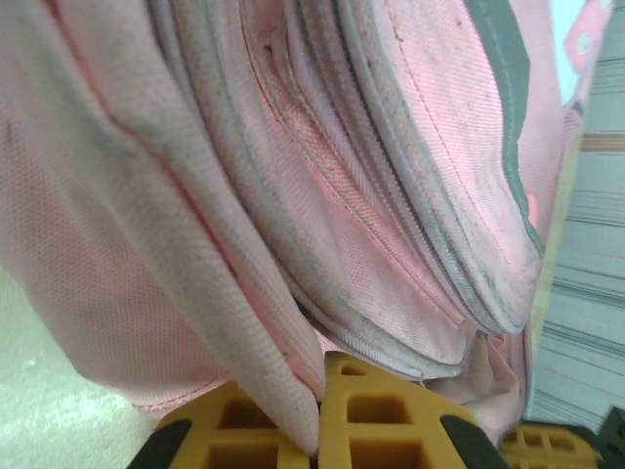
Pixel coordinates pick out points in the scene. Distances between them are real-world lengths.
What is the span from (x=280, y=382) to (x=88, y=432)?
0.400 feet

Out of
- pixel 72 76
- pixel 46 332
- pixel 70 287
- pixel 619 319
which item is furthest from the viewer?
pixel 619 319

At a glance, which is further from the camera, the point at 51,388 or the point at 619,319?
the point at 619,319

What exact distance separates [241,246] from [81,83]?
1.31 inches

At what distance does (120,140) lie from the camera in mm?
55

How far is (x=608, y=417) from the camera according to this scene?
0.203m

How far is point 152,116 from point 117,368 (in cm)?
6.1

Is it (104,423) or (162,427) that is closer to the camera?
(162,427)

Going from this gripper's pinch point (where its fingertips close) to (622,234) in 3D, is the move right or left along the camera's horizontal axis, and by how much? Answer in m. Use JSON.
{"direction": "right", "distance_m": 0.454}

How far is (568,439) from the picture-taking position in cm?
18.2

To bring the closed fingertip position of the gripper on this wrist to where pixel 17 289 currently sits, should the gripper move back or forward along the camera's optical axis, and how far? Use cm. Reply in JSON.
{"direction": "forward", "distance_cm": 2.5}

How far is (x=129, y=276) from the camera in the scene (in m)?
0.078

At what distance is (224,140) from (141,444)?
0.480 feet

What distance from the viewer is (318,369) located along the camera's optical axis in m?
0.071

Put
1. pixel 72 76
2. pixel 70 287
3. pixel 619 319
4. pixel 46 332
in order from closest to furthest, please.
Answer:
1. pixel 72 76
2. pixel 70 287
3. pixel 46 332
4. pixel 619 319

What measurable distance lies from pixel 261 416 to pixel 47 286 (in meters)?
0.051

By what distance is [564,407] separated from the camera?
1.963 feet

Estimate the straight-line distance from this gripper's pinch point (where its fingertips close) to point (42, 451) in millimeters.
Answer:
109

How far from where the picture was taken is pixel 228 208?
0.061 metres

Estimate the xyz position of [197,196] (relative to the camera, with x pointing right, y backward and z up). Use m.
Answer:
(-0.017, -0.059, 0.005)

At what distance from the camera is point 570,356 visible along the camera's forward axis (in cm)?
59.2

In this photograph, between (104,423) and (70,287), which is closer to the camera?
(70,287)

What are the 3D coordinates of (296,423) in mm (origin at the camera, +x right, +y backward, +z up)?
(-2, -63, -32)

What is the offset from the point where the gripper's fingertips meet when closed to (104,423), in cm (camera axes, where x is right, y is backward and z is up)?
(-7.9, -5.1, -3.9)

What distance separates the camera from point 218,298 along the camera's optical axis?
0.059 metres

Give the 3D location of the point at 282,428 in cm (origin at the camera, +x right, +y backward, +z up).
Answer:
(-0.4, -5.9, -3.0)

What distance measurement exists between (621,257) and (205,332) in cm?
67.7
